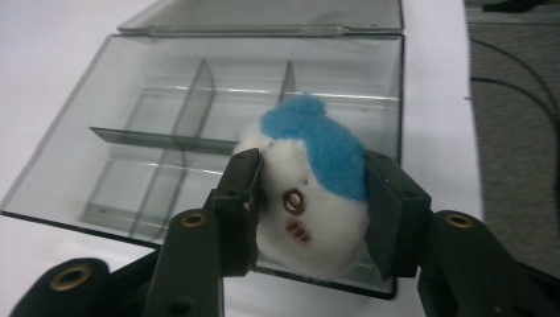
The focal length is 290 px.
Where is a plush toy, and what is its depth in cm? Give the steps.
Location: (313, 210)
Edge pixels: (264, 200), (364, 174)
Apparent size = sqrt((364 - 264)^2 + (200 - 174)^2) = 103 px
Physical size ≈ 3.3 cm
Depth = focal length * physical size / apparent size = 290 * 3.3 / 103 = 9.3 cm
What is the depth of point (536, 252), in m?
0.641
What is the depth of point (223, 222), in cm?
7.3
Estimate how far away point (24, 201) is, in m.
0.148
